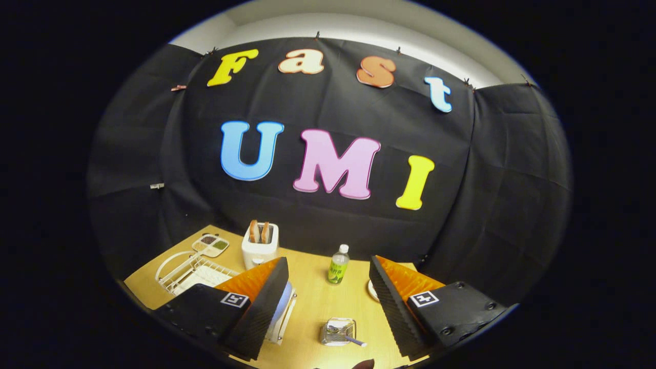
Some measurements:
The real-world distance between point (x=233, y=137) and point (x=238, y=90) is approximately 12 in.
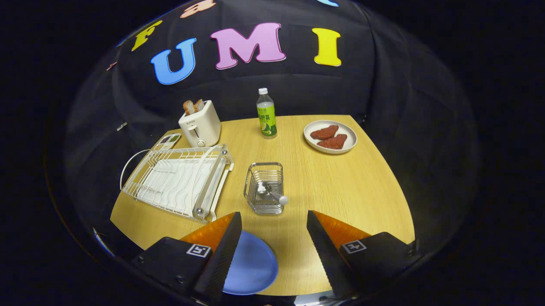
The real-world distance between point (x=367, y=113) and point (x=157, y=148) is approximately 51 in.
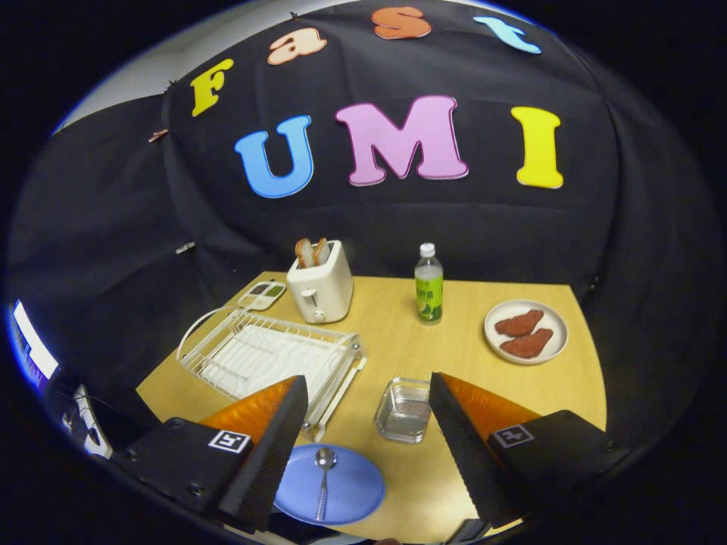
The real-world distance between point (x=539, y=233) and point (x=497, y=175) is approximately 10 in.
